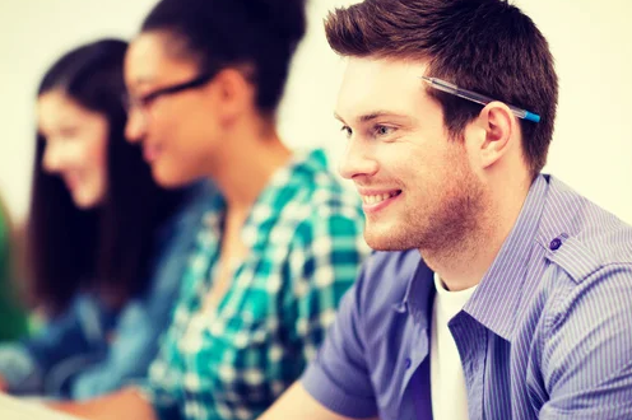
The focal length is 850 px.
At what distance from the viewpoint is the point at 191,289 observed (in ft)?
6.36

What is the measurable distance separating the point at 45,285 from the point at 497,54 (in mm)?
1732

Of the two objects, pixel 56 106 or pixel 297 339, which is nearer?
pixel 297 339

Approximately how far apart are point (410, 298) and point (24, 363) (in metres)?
1.47

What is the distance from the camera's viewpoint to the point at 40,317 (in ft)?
8.41

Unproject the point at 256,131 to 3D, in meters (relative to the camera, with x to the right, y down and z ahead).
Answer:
(-0.13, -0.17, 1.87)

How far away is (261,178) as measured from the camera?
72.4 inches

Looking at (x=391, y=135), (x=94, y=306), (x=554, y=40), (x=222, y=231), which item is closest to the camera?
(x=391, y=135)

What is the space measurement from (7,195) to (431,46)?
7.42 ft

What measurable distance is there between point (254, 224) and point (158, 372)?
44 cm

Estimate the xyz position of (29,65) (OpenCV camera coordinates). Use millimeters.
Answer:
(-986, -499, 2935)

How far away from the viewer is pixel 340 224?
159cm

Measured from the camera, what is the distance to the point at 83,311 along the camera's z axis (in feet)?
7.84

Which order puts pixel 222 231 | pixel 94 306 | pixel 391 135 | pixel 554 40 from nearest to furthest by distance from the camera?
pixel 391 135 → pixel 554 40 → pixel 222 231 → pixel 94 306

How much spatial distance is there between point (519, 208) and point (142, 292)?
133 centimetres

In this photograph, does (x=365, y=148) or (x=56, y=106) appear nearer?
(x=365, y=148)

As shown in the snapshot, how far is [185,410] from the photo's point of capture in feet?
5.92

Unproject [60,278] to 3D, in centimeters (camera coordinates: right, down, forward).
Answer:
(-72, 19, 242)

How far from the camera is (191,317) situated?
188 centimetres

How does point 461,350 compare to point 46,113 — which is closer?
point 461,350

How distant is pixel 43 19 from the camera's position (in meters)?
2.88

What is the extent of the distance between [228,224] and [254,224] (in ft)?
0.70

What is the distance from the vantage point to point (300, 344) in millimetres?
1625
